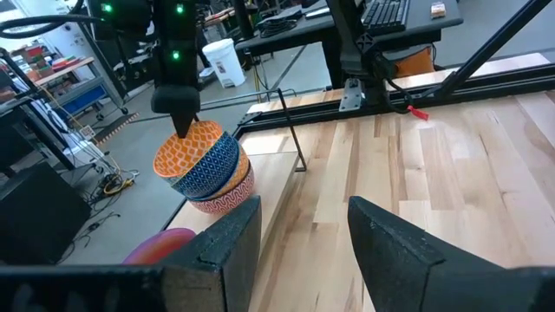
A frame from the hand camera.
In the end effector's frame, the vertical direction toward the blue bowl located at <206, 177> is down.
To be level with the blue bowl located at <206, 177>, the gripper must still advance 26.0 centimeters.
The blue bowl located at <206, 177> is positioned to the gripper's left.
